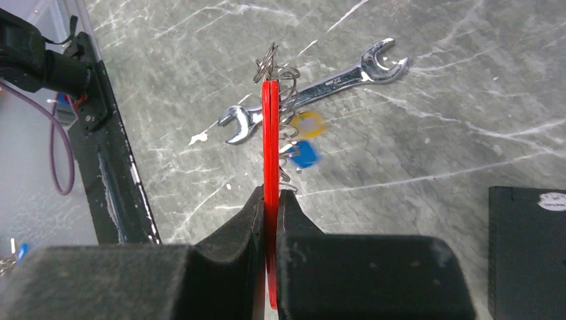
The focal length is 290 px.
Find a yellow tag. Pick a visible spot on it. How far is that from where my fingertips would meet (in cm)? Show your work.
Where the fingertips would meet: at (276, 195), depth ≈ 14.9 cm
Yellow tag: at (309, 123), depth ≈ 31.9 cm
Forward = object depth - fingertip depth = 31.9 - 14.9 = 17.0 cm
Right of the fingertips ≈ 2.9 cm
Down from the fingertips ≈ -5.7 cm
Straight-line distance = √(forward² + right² + down²) = √(17.0² + 2.9² + (-5.7)²) = 18.2 cm
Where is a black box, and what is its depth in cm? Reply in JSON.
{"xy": [527, 210], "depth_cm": 20.8}
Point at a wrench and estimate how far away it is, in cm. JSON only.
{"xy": [366, 73], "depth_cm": 29.1}
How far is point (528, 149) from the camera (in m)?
0.23
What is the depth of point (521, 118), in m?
0.24
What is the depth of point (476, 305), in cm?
23.5
